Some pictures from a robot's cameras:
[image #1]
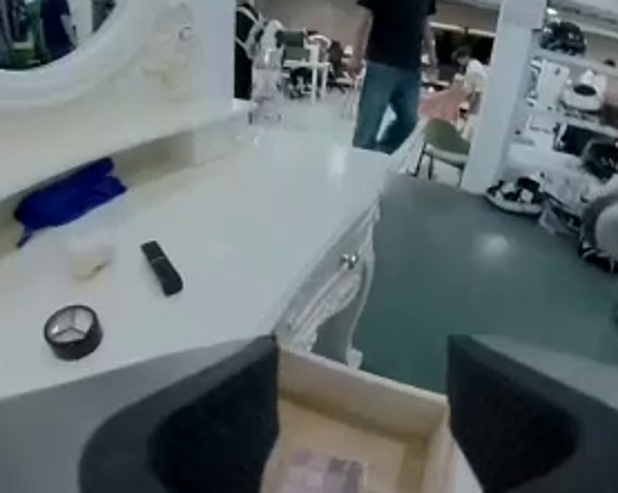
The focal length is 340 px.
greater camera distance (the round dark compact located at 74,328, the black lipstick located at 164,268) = the black lipstick
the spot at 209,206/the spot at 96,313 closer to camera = the spot at 96,313
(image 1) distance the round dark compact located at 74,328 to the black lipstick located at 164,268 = 10 cm
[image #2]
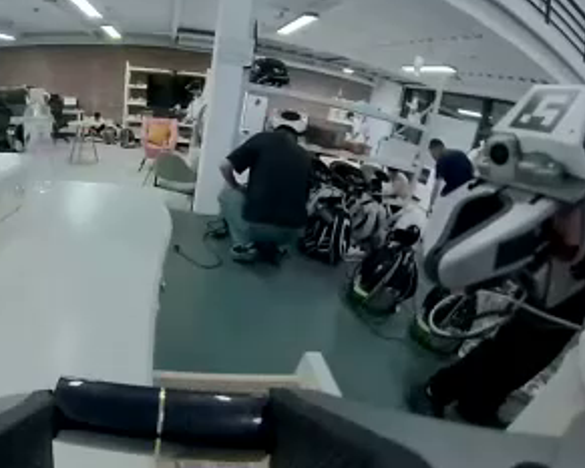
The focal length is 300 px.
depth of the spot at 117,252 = 39 cm
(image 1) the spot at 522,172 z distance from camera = 235 cm
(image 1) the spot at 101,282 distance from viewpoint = 35 cm
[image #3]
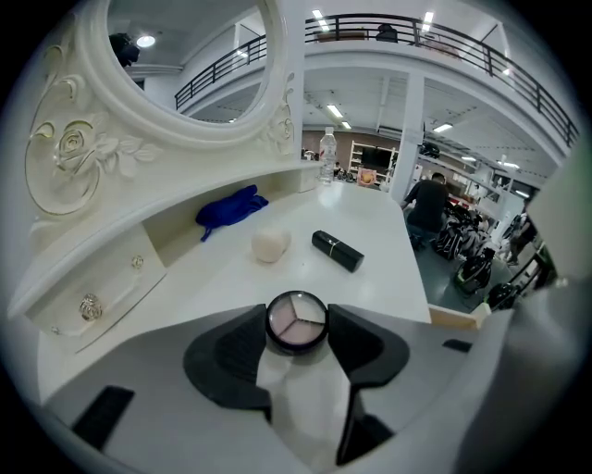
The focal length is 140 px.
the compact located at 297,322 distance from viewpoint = 10 cm
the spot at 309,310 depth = 11 cm
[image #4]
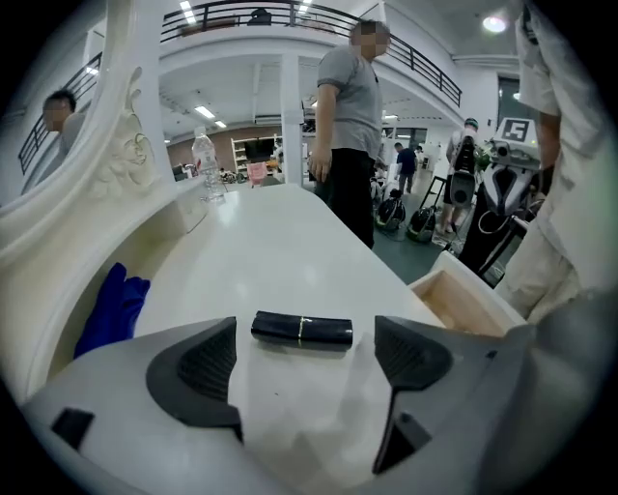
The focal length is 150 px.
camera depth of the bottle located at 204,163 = 33 cm
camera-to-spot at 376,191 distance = 254 cm
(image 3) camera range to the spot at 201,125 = 19 cm
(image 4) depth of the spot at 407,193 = 307 cm
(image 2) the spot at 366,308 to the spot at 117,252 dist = 181 cm
